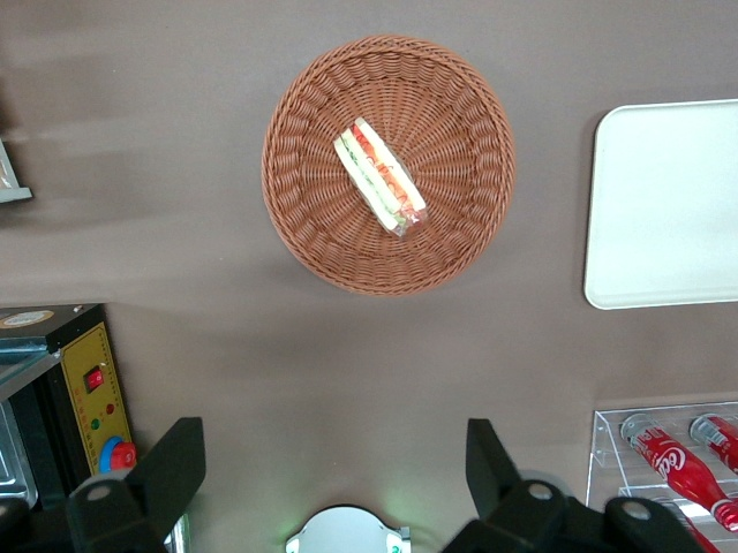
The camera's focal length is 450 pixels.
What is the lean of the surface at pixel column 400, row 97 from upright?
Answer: 88 deg
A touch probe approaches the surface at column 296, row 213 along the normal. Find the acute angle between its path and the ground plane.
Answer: 34 deg
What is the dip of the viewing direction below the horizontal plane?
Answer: 75 deg
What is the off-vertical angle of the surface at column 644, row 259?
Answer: 89 deg
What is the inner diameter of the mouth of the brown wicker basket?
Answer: 275 mm
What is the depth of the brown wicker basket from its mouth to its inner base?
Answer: 47 mm
